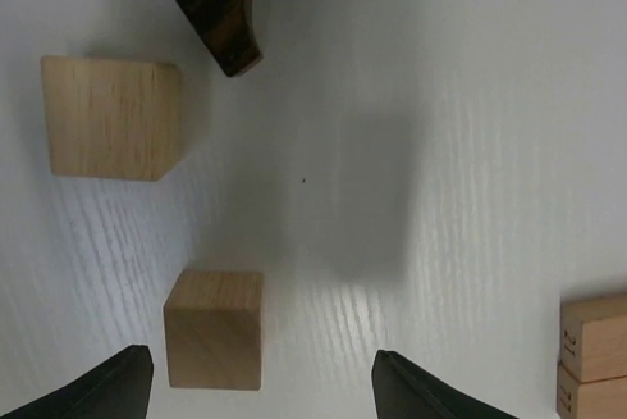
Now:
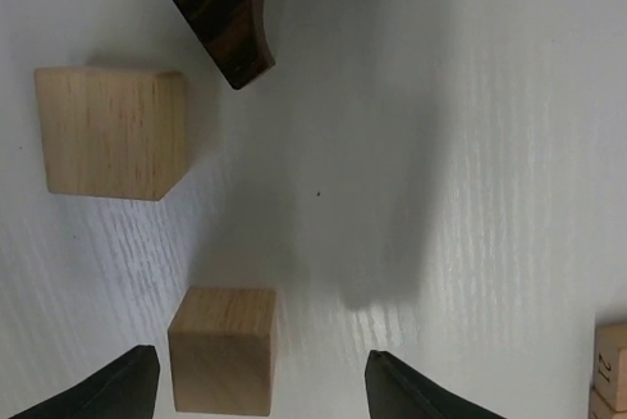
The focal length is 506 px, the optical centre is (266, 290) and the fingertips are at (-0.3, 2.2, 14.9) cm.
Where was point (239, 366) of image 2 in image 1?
[231, 340]
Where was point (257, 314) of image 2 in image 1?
[248, 292]
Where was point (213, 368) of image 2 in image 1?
[206, 343]
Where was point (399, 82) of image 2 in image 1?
[378, 78]
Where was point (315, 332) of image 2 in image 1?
[301, 313]
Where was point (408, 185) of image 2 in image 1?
[387, 172]
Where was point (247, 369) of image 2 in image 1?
[239, 343]
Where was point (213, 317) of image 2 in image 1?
[205, 295]
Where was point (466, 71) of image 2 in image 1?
[438, 67]
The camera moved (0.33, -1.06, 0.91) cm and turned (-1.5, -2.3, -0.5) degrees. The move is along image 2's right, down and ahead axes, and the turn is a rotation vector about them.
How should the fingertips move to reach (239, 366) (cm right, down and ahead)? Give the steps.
Match in image 1: (231, 340)
Lens distortion: small
Corrected for the turn = (231, 340) rotated by (1.5, 2.3, 0.5) degrees = (251, 326)
Parallax in y = 326 − 366 = -40 px
Pixels from centre = 326 − 290 = 36 px
Depth = (focal length × move down − pixels from centre × move ahead) ÷ parallax = (506 × (-1.06) − 36 × 0.91) ÷ (-40) = (-536.36 − 32.76) ÷ (-40) = -569.12 ÷ (-40) = 14.2 cm
Right of the camera = (x − centre x) × depth ÷ focal length = (239 − 266) × 14.2 ÷ 506 = -0.8 cm
Down from the camera = (y − centre y) × depth ÷ focal length = (366 − 290) × 14.2 ÷ 506 = 2.1 cm
Offset = (right, down, depth) − fingertips = (-0.8, 2.1, 14.2) − (-0.3, 2.2, 14.9) = (-0.5, -0.1, -0.7) cm
Would closing now pinch that exact spot? yes
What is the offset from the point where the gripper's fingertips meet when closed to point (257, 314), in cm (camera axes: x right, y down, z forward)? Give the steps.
Match in image 1: (248, 292)
Lens distortion: small
Corrected for the turn = (248, 292) rotated by (1.5, 2.3, 0.5) degrees = (268, 279)
Parallax in y = 279 − 314 = -35 px
Pixels from centre = 279 − 290 = -11 px
Depth = (focal length × move down − pixels from centre × move ahead) ÷ parallax = (506 × (-1.06) − (-11) × 0.91) ÷ (-35) = (-536.36 − (-10.01)) ÷ (-35) = -526.35 ÷ (-35) = 15.0 cm
Right of the camera = (x − centre x) × depth ÷ focal length = (257 − 266) × 15.0 ÷ 506 = -0.3 cm
Down from the camera = (y − centre y) × depth ÷ focal length = (314 − 290) × 15.0 ÷ 506 = 0.7 cm
Offset = (right, down, depth) − fingertips = (-0.3, 0.7, 15.0) − (-0.3, 2.2, 14.9) = (0.0, -1.5, 0.1) cm
Would closing now pinch that exact spot? maybe
